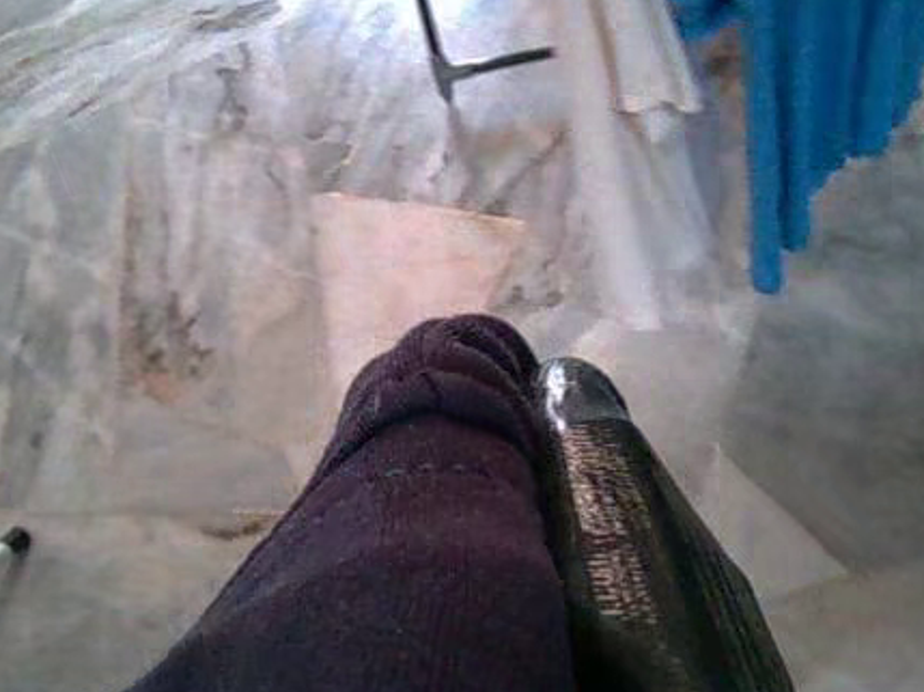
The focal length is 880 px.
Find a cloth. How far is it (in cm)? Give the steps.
Pixel: (638, 82)
Edge pixels: (569, 94), (694, 79)
Span in pixels = sqrt((694 - 569)**2 + (94 - 79)**2) = 126 px
Actual span ~ 8.5 cm
Depth = focal length * actual span / span in pixels = 880 * 8.5 / 126 = 59.4 cm
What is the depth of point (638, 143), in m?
0.614
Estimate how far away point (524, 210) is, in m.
1.137
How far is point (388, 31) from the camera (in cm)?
144.9
